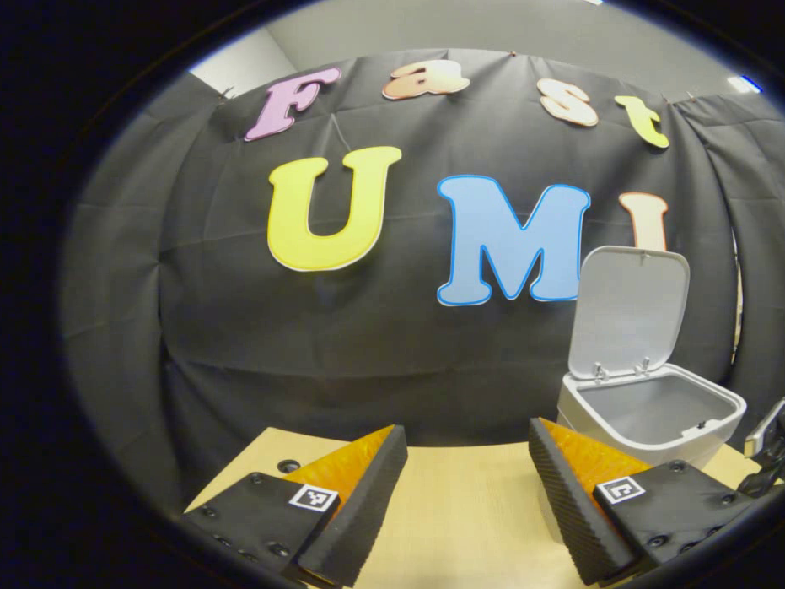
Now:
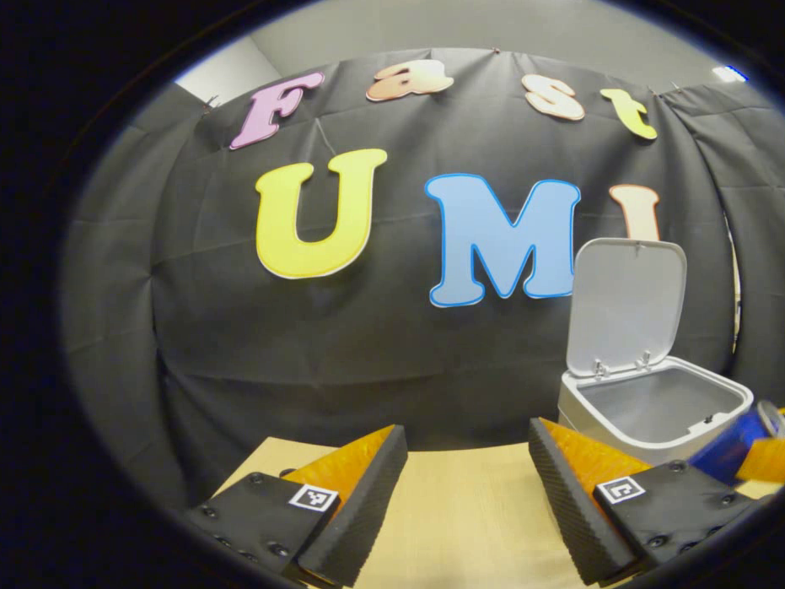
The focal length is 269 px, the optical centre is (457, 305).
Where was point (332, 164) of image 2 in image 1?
[347, 159]
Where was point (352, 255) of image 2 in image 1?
[363, 250]
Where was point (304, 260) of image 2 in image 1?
[315, 253]
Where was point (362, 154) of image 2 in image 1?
[376, 150]
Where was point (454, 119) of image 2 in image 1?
[469, 120]
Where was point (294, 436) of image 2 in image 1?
[294, 427]
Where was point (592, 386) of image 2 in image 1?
[591, 389]
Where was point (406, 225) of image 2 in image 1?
[417, 223]
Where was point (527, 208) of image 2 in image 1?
[537, 212]
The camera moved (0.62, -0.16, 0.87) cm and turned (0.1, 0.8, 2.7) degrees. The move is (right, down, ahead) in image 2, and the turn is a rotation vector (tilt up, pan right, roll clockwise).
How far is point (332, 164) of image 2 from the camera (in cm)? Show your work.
In image 1: (347, 159)
Lens distortion: too large to triangulate
Depth: about 53.0 cm
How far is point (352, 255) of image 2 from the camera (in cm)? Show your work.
In image 1: (363, 250)
Lens distortion: too large to triangulate
Depth: about 55.8 cm
